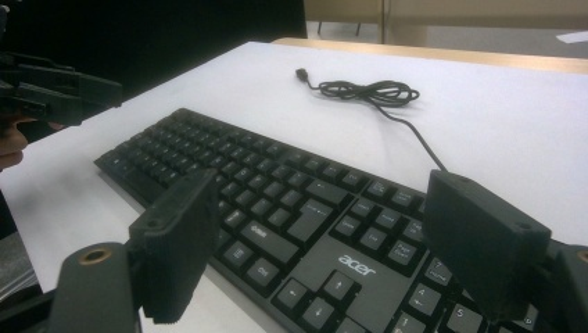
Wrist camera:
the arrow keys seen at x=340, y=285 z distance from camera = 17.3 centimetres
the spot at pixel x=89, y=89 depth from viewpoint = 32.4 centimetres
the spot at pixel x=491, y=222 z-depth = 6.0 centimetres
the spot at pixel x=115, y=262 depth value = 6.4 centimetres
